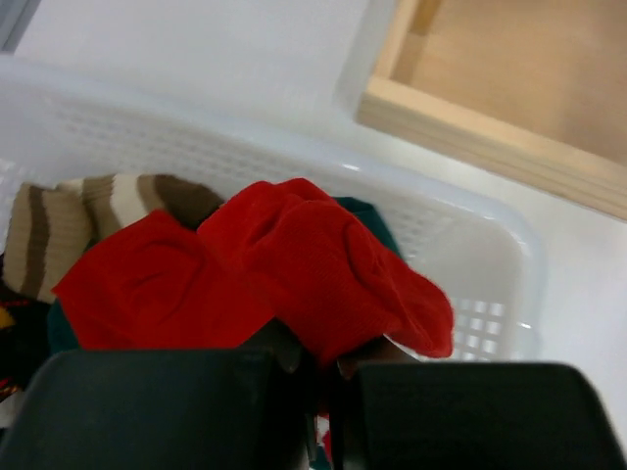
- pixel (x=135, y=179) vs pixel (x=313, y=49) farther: Pixel (x=313, y=49).
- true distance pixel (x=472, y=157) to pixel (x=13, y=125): 32 centimeters.
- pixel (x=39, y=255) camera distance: 25 centimeters.
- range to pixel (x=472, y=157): 30 centimeters.
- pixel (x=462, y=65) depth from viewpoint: 33 centimeters.
